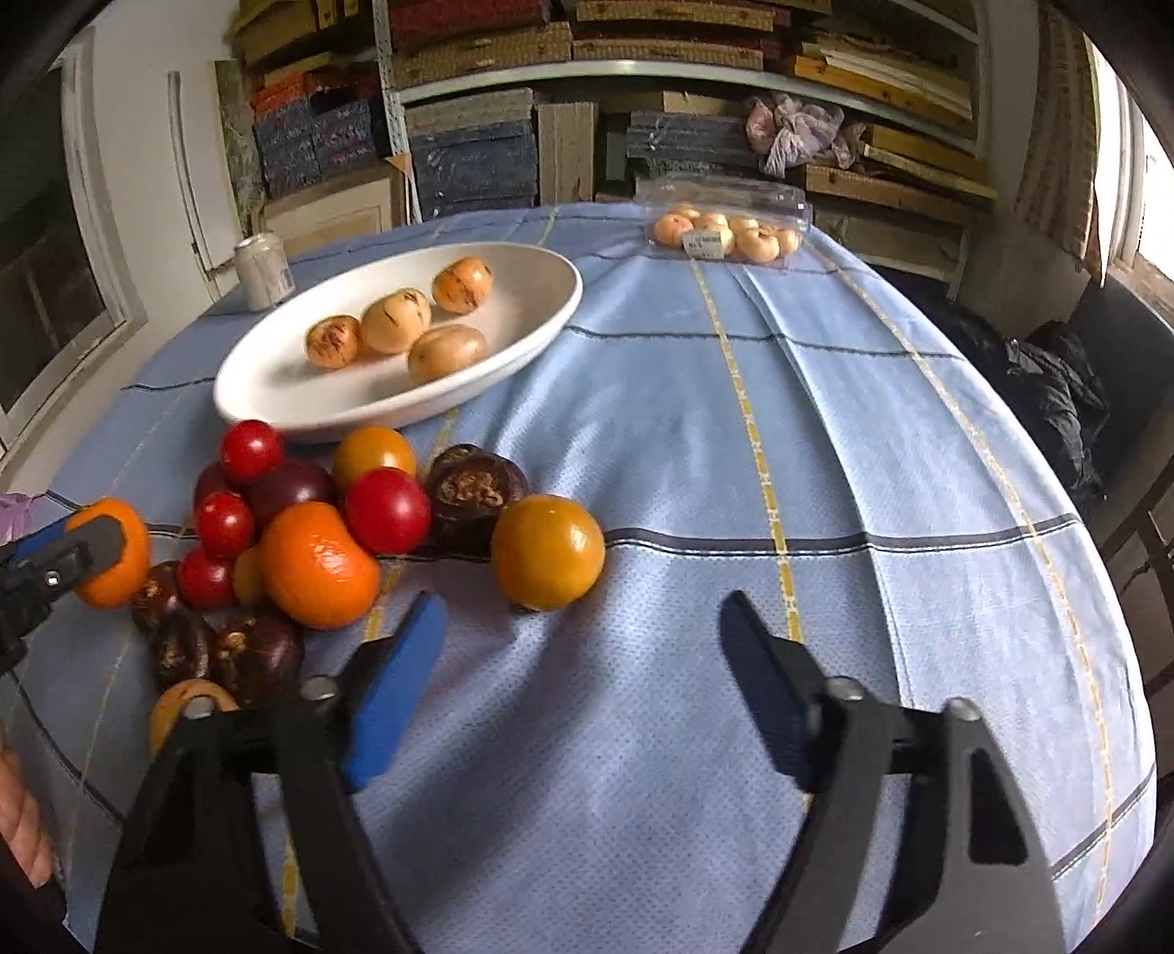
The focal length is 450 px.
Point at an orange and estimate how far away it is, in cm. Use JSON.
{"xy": [548, 544], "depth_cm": 13.6}
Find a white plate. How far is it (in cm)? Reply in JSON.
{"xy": [266, 379], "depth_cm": 25.8}
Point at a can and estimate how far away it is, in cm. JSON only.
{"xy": [263, 269], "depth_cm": 37.6}
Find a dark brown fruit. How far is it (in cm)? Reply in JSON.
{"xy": [258, 654], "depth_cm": 11.7}
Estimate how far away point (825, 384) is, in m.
0.23
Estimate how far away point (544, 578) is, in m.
0.14
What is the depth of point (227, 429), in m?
0.24
